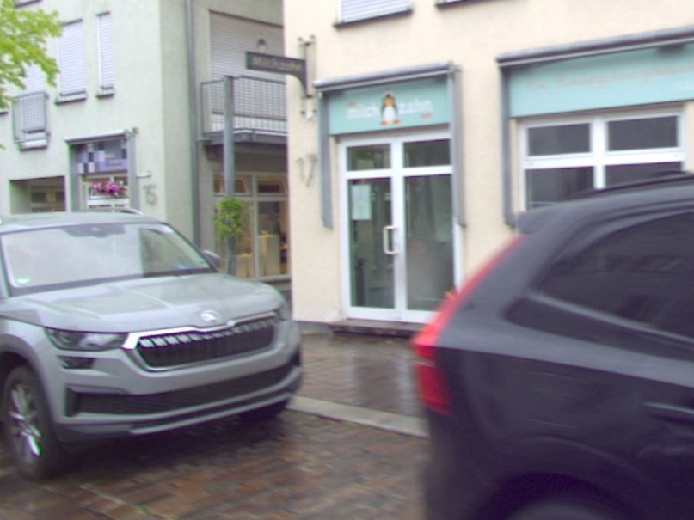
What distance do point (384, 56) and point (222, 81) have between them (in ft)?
20.6

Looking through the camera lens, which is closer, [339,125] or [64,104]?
[339,125]

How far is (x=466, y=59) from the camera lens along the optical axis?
31.0 feet

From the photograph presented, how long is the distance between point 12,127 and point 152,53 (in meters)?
4.67

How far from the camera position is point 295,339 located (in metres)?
6.26

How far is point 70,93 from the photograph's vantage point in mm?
16972

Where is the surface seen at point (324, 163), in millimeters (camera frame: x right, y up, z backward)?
(-248, 1186, -10979)

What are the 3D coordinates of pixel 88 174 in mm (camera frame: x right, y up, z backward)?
(-4580, 1537, -16596)

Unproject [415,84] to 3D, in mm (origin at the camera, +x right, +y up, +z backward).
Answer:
(812, 1978, -9905)

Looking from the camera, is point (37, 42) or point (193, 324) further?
point (37, 42)

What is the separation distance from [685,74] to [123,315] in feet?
17.7

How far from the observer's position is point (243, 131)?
1481cm

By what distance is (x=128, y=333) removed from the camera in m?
5.39

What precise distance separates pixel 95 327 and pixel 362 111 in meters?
5.77

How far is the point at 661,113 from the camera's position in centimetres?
800

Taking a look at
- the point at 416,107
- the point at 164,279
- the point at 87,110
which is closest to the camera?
the point at 164,279

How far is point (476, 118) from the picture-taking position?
30.9ft

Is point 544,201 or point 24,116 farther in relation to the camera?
point 24,116

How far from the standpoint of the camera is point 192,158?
50.3ft

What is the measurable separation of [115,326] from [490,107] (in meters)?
5.21

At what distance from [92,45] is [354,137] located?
756cm

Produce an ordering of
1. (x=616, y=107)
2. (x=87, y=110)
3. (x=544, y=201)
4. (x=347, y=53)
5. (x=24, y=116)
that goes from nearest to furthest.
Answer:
1. (x=544, y=201)
2. (x=616, y=107)
3. (x=347, y=53)
4. (x=87, y=110)
5. (x=24, y=116)

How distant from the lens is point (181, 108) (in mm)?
15336
